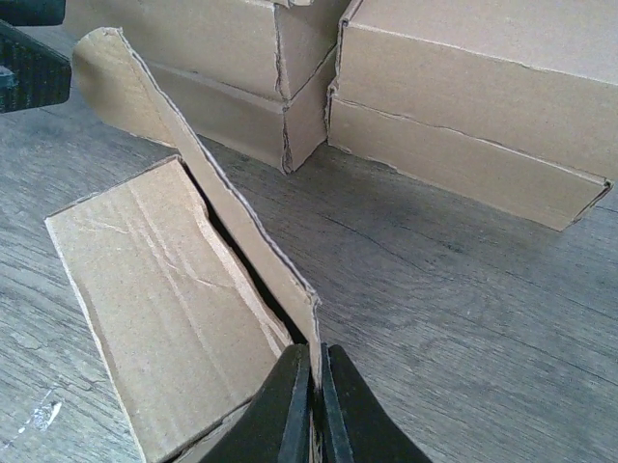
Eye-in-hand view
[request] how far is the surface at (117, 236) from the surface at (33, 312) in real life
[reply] approx. 0.146 m
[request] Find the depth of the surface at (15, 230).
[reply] approx. 0.270 m
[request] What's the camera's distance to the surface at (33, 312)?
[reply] approx. 0.240 m
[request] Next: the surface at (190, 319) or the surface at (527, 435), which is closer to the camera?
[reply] the surface at (190, 319)
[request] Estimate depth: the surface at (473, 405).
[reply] approx. 0.207 m
